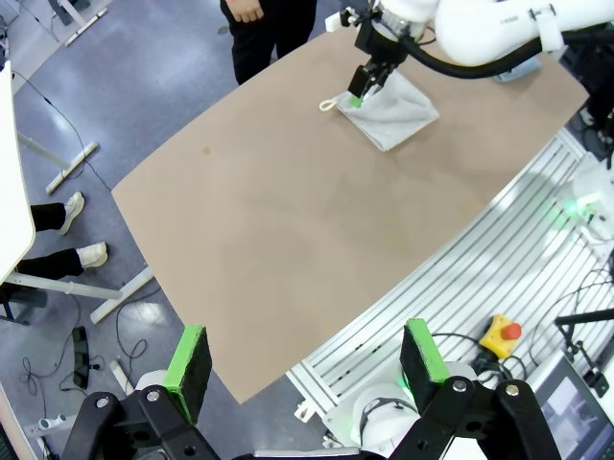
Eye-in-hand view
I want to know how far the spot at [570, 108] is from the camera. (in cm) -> The camera is 68.7 centimeters from the spot at [570, 108].
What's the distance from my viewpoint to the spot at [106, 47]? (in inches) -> Close to 85.9 inches.
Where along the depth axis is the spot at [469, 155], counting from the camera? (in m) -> The camera is 0.690 meters from the spot at [469, 155].
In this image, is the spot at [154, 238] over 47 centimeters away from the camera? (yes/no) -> yes
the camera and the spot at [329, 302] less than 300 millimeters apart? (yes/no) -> no
